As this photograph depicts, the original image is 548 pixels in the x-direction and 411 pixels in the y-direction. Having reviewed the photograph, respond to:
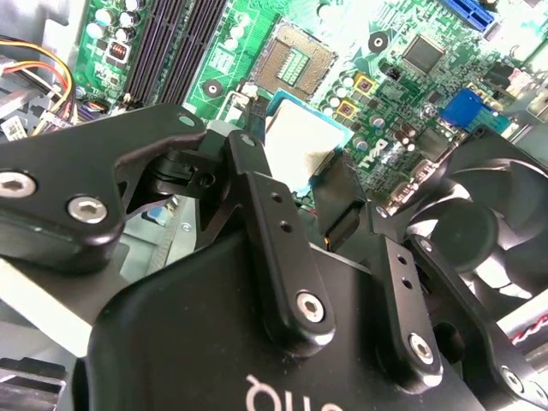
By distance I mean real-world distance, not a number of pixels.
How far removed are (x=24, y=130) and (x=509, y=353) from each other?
0.838ft

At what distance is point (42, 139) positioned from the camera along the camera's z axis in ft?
0.234

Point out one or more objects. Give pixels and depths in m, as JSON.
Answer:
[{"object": "black round fan", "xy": [462, 231], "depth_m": 0.166}, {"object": "cpu", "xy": [295, 141], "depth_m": 0.149}, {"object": "square metal-framed socket", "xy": [295, 64], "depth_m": 0.207}]

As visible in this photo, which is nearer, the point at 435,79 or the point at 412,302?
the point at 412,302

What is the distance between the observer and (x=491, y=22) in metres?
0.193

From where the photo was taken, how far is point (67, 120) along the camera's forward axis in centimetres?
19.5

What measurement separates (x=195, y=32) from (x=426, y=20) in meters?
0.135

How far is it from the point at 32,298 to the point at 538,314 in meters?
0.153

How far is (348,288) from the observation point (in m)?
0.087

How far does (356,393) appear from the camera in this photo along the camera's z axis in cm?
6.4

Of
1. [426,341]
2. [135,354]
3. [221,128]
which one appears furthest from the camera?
[221,128]

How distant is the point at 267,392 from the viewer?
5.5 centimetres

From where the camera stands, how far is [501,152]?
0.169 m

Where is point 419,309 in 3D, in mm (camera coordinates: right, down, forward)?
(37, 26, 84)

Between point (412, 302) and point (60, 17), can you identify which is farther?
point (60, 17)

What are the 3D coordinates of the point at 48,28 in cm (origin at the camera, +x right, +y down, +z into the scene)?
(-13.2, -10.4, 19.8)

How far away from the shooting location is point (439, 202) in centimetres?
20.4

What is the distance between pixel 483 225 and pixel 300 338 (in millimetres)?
135
